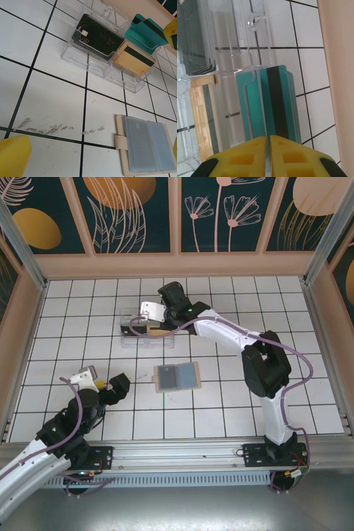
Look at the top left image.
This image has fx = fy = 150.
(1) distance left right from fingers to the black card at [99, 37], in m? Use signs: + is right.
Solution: -0.005
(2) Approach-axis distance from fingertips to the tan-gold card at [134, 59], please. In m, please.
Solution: 0.249
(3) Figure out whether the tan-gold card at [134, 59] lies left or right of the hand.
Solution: right
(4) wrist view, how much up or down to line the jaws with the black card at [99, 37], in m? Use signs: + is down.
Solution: -0.038
